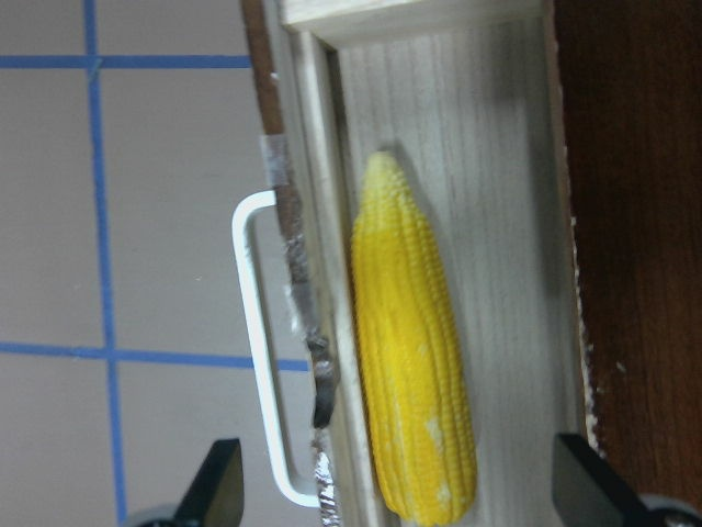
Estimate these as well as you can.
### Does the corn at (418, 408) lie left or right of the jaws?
Right.

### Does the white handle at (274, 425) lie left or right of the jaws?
Left.

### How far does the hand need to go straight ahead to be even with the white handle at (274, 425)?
4.1 in.

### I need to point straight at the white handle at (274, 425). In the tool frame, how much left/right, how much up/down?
2.2 in to the left; 1.5 in down.

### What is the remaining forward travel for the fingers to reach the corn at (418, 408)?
2.9 in.

